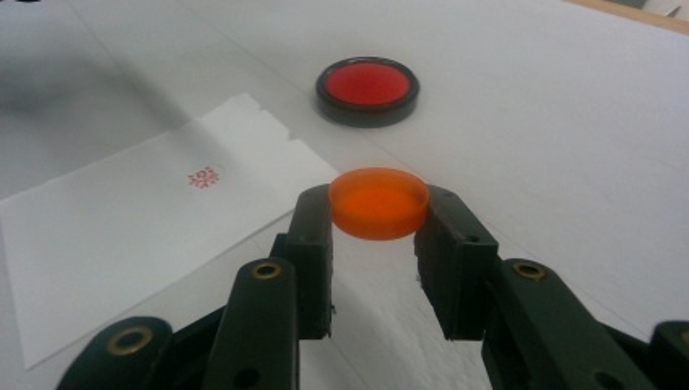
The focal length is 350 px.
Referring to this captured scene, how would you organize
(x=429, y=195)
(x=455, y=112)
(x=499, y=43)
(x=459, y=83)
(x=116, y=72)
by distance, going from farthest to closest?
1. (x=499, y=43)
2. (x=116, y=72)
3. (x=459, y=83)
4. (x=455, y=112)
5. (x=429, y=195)

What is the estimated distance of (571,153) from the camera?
20.1 cm

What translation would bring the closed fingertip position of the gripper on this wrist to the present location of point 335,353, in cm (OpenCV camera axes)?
(-1.2, 5.2, 1.8)

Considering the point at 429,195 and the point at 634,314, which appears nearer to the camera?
the point at 429,195

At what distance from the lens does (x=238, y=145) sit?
0.21 m

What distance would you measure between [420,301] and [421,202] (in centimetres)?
7.2

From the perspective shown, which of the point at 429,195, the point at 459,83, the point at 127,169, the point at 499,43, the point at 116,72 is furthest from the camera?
the point at 499,43

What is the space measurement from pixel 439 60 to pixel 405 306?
209mm

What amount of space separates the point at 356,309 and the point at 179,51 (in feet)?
0.89

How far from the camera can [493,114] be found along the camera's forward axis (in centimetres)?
22.8

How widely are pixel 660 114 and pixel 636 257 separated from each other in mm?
129

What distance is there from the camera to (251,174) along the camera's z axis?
0.19 meters

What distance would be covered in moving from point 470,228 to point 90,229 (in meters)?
0.18

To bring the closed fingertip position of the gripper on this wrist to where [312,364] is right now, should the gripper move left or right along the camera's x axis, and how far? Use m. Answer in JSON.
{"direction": "left", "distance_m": 0.020}

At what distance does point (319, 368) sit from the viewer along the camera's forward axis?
12.7 cm

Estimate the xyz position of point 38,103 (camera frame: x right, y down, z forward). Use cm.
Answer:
(-21.5, -6.4, 24.7)

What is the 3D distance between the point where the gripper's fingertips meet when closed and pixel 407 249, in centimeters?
5.4

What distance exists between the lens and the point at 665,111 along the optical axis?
0.23 meters

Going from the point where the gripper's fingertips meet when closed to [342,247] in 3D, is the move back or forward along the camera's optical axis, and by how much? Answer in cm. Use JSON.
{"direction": "forward", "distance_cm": 4.9}

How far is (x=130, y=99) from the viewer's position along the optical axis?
24.8 cm

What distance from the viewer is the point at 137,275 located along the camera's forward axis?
154mm

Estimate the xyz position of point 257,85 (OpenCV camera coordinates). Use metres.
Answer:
(-0.063, -0.080, 0.258)

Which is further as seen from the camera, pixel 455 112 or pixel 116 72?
pixel 116 72

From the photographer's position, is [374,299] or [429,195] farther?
[374,299]

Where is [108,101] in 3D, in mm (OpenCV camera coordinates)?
(-166, -65, 247)

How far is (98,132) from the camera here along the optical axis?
0.732ft
